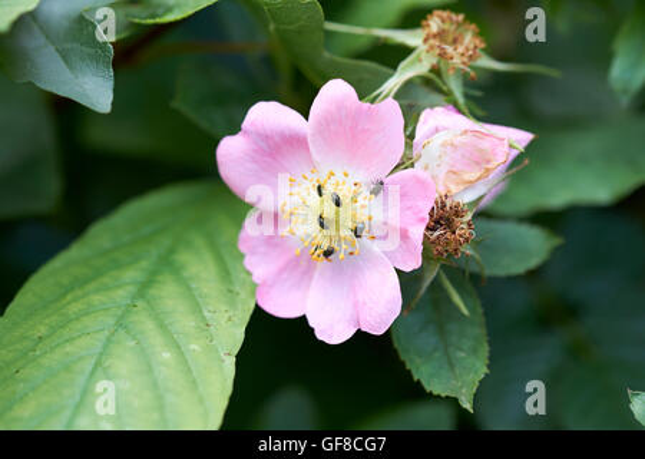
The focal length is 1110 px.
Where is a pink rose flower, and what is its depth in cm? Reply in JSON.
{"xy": [328, 210], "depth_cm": 21.5}
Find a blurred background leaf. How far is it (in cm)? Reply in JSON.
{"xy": [508, 247], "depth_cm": 22.9}
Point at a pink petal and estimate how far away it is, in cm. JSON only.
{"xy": [264, 152], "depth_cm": 20.7}
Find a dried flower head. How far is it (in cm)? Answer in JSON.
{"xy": [452, 39], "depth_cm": 21.5}
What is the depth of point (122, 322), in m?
0.206
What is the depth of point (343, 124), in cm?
20.2
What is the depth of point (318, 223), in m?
0.214
